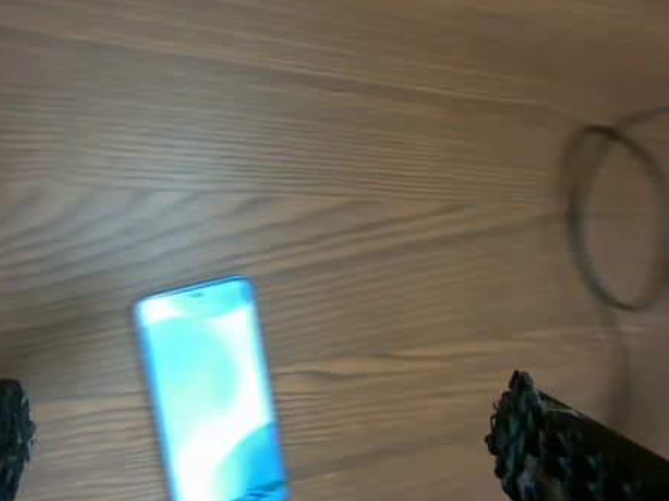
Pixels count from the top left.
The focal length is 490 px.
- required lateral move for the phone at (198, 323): Left.
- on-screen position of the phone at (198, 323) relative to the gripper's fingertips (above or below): Above.
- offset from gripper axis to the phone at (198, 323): Left: 1.8 in, down: 4.5 in.
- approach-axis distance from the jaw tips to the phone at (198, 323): 7.1 in.
